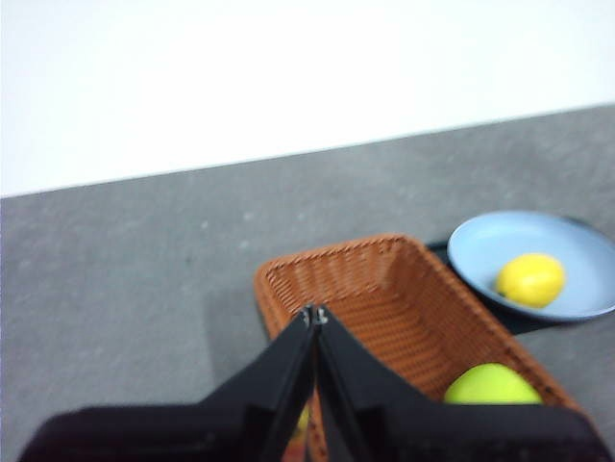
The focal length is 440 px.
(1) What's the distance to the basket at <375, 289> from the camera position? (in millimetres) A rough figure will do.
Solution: 506 millimeters
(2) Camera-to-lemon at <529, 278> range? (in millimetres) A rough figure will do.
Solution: 464 millimeters
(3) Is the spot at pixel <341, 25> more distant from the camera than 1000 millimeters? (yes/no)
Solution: No
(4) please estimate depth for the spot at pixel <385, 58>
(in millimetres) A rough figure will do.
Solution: 780 millimeters
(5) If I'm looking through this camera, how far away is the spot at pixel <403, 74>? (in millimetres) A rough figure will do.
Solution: 808 millimeters
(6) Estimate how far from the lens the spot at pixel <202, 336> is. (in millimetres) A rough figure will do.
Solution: 462 millimeters
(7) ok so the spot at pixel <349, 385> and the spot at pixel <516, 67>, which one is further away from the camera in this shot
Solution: The spot at pixel <516, 67>
